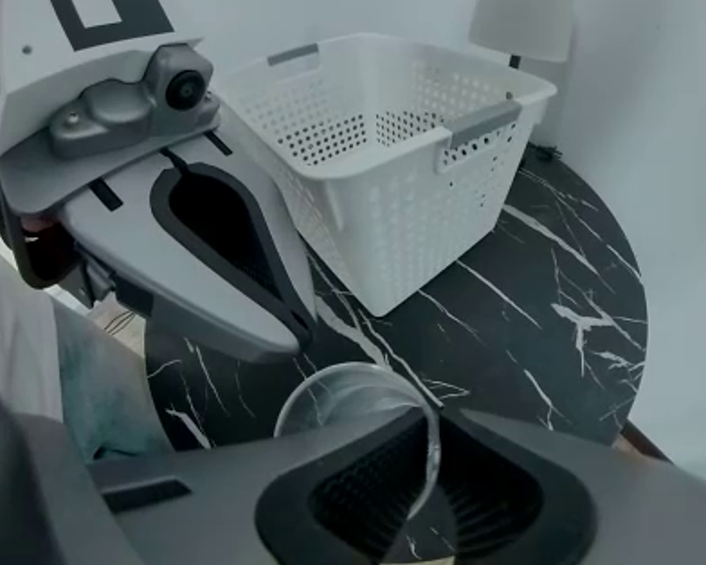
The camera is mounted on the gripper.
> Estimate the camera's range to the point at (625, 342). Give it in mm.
approximately 222 millimeters
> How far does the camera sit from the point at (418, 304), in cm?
approximately 32.0 centimeters
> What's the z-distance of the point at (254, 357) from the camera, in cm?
approximately 11.5 centimeters
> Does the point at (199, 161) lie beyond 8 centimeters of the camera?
yep
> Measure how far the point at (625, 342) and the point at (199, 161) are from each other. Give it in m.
approximately 0.437 meters
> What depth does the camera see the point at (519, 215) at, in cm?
approximately 36.3 centimeters
